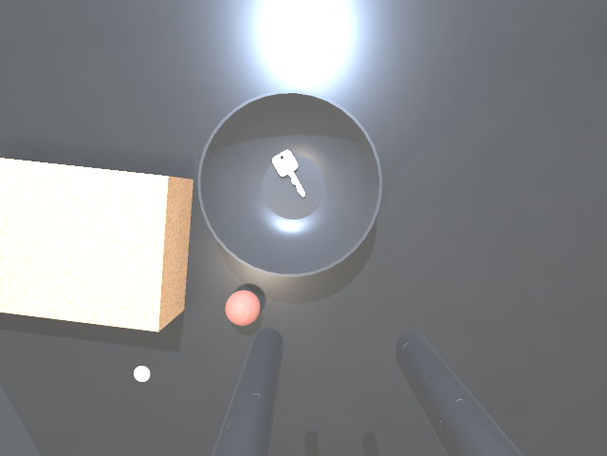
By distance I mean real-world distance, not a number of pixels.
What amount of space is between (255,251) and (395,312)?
0.20 metres

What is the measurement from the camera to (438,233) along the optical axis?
0.40 meters

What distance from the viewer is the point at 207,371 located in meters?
0.43

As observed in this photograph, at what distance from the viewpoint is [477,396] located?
0.42 meters

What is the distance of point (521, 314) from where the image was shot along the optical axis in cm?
40.2

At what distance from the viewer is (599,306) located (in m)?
0.40

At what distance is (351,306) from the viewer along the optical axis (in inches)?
16.17

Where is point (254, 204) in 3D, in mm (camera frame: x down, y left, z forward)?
(-29, 61, 396)

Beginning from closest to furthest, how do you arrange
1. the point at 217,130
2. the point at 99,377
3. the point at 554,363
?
the point at 217,130 < the point at 554,363 < the point at 99,377

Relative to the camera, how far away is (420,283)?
0.40 metres

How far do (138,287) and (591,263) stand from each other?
0.54 meters

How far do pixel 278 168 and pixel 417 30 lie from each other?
23.1cm

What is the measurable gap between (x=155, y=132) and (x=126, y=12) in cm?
14.5

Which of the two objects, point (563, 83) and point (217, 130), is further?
point (563, 83)

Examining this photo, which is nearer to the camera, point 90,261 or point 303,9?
point 90,261

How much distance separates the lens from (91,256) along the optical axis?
1.134 feet

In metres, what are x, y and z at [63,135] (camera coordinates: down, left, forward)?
(-0.118, 0.307, 0.404)
